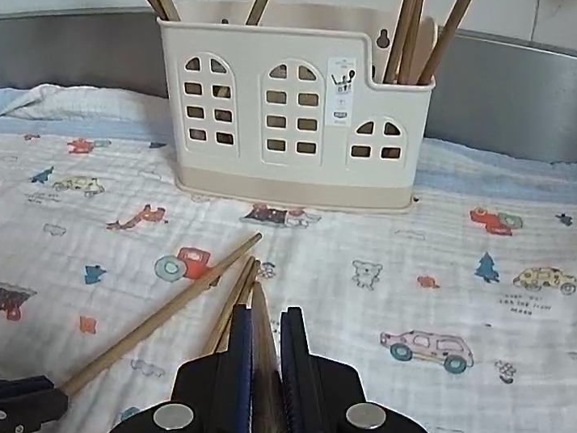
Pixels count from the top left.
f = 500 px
What's the camera's distance to the basket at column 281, row 115?
Options: 151cm | 35cm | 17cm | 72cm

35cm

teleop here, will the basket at column 281, row 115 fit between the pads at 10cm open?
Options: Yes | No

No

